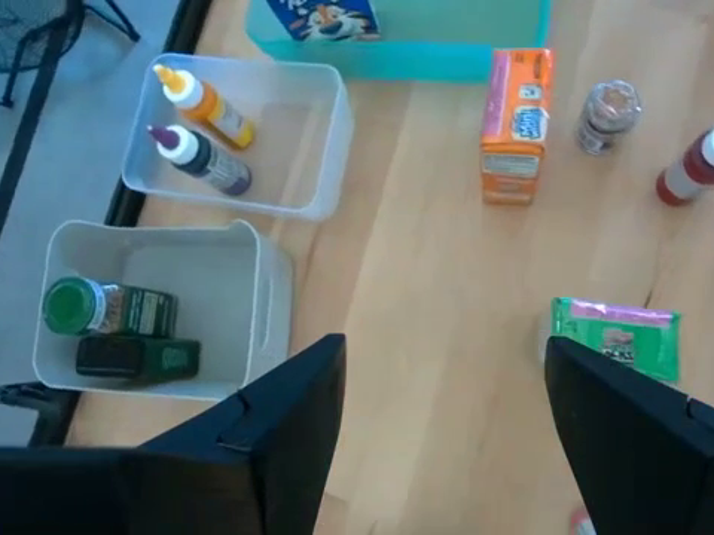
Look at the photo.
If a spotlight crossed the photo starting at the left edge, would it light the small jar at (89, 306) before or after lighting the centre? before
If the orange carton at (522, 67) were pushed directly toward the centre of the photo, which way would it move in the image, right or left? left
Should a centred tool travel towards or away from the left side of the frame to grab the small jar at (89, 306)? towards
